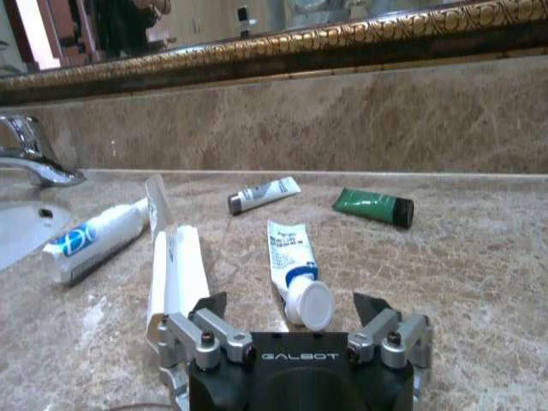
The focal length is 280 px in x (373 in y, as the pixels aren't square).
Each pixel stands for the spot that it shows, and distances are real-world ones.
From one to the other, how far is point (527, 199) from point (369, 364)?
0.368m

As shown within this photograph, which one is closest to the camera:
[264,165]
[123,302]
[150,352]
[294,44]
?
[150,352]

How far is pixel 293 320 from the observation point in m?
0.235

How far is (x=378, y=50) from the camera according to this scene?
41.6cm

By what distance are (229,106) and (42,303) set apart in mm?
352

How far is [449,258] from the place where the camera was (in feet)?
0.935

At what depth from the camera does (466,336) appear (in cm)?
21.4

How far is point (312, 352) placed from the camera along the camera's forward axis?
0.128 m

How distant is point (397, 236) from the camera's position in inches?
12.74

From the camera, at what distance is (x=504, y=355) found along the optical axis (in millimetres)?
198

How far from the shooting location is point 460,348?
0.678 ft

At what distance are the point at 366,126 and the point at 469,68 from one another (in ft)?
0.484

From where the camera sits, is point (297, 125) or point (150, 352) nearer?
point (150, 352)

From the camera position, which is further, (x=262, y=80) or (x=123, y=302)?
(x=262, y=80)

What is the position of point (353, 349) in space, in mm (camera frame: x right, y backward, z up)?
(35, -125, -47)

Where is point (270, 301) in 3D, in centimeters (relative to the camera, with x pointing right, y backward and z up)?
(-0.6, -26.8, -6.5)

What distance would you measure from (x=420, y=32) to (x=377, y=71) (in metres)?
0.067

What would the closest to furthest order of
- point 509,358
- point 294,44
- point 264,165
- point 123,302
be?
point 509,358
point 123,302
point 294,44
point 264,165

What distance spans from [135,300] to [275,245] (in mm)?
155

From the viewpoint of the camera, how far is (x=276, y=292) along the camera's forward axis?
0.277 meters

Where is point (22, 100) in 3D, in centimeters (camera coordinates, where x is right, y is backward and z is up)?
(-62.1, -68.1, 20.3)

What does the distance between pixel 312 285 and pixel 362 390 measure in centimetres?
11.1

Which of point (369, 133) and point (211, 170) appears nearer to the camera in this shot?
point (369, 133)
